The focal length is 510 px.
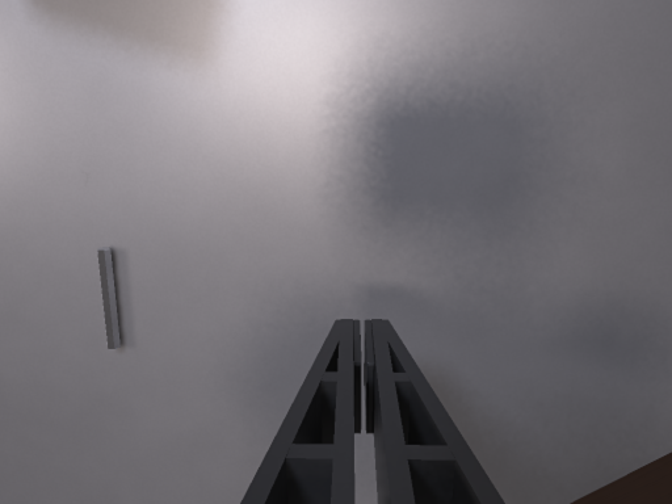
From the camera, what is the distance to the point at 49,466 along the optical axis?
0.18 m

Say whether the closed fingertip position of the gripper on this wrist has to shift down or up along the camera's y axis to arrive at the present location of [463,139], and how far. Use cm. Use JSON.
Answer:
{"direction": "up", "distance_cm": 5.5}

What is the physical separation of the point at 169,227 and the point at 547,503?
16.0 centimetres

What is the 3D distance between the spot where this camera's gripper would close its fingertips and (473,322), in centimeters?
5.6

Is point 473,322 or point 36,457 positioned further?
point 36,457

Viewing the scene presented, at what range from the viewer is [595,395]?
0.547 feet

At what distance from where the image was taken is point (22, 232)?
0.16 meters

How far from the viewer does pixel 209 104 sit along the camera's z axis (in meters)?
0.15

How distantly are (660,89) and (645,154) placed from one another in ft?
0.06

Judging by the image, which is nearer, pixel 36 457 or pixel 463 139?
pixel 463 139

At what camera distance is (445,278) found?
158 millimetres

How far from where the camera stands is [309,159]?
0.489ft

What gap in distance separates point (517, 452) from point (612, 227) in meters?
0.08

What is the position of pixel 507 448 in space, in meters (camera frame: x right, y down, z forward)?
(0.058, 0.067, 0.174)

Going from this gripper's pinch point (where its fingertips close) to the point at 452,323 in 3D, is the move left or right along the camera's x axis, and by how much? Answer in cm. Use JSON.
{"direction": "right", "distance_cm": 3.1}

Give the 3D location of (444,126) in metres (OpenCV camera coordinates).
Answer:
(0.031, -0.036, 0.145)

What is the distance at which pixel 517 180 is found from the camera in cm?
14.8

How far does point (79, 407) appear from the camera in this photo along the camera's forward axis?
0.18 m

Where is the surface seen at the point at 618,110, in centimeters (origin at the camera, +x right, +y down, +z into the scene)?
(7.9, -3.9, 14.1)

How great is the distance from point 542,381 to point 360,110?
0.10 metres

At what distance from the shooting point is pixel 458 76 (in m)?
0.14

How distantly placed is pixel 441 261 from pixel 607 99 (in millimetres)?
64

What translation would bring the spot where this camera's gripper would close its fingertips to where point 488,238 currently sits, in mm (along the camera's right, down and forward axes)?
(40, -27, 34)

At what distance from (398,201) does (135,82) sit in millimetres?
83
